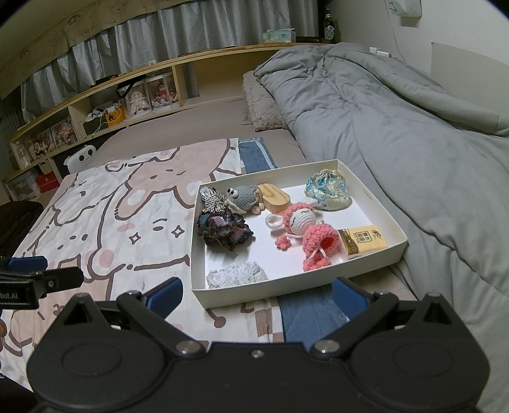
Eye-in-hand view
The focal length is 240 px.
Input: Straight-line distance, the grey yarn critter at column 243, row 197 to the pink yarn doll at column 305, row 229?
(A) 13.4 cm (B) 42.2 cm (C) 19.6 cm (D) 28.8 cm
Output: A
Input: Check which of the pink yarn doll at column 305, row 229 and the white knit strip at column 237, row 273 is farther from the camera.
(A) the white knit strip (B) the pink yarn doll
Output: B
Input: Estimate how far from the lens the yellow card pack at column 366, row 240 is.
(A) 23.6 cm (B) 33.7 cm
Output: B
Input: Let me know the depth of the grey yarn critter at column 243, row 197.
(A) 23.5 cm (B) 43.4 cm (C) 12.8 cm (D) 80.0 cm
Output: B
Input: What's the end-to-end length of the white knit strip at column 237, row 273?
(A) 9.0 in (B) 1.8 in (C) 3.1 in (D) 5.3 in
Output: C
